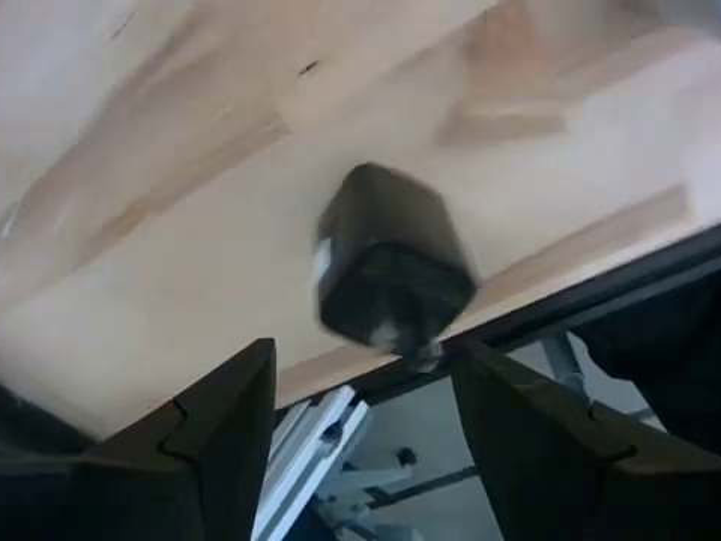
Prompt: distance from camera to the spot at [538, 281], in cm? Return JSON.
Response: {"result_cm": 16.7}

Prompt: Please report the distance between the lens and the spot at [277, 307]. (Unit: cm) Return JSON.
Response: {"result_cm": 16.4}

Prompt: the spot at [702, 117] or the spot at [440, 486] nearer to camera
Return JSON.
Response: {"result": "spot at [702, 117]"}

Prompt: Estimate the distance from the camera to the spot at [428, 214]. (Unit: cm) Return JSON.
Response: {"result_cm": 12.1}

